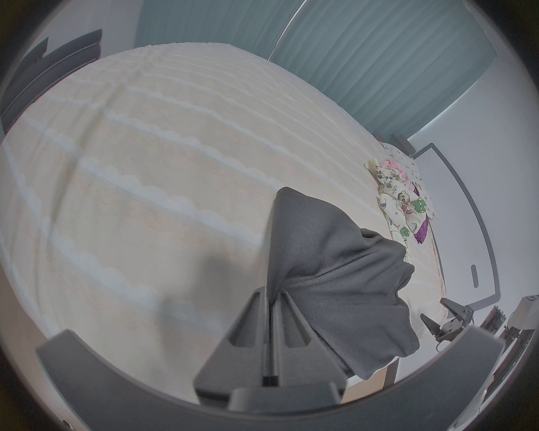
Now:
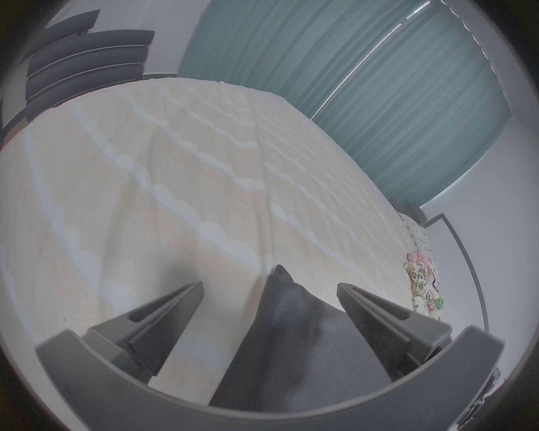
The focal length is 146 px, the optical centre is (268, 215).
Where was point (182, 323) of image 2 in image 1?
on the gripper
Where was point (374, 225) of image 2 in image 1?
[300, 113]
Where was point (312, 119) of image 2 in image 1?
[270, 59]
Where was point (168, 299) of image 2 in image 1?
on the gripper
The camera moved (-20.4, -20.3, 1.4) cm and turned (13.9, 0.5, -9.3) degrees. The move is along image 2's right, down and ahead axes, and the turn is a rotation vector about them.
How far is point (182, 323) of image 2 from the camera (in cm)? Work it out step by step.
Same point in image 1: it moves with the camera, so can't triangulate
Estimated depth ≈ 6.2 cm
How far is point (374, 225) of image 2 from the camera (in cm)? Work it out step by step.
Same point in image 1: (300, 113)
Lens distortion: too large to triangulate
Estimated depth ≈ 38.7 cm
